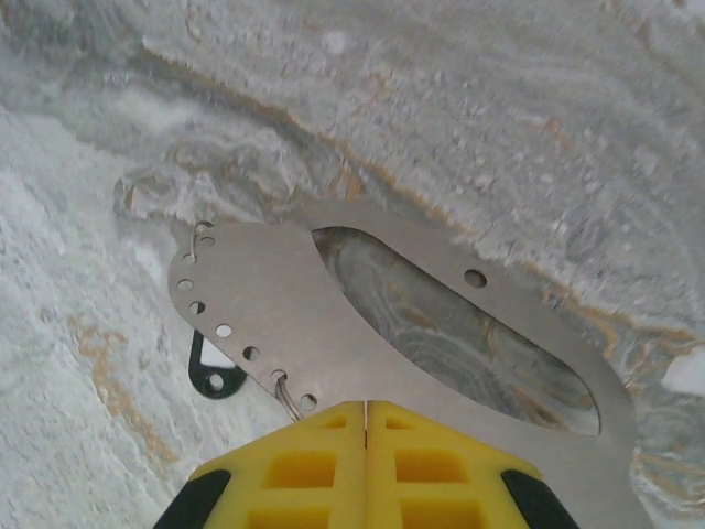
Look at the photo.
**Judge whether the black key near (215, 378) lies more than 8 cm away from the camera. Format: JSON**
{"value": true}

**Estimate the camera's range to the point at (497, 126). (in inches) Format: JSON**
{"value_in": 6.3}

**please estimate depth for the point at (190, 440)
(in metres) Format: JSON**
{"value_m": 0.159}

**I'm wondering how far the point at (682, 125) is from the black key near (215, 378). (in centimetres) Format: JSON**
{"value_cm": 19.3}

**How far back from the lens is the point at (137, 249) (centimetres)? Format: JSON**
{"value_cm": 17.3}

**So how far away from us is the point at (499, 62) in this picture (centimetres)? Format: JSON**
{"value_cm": 16.5}

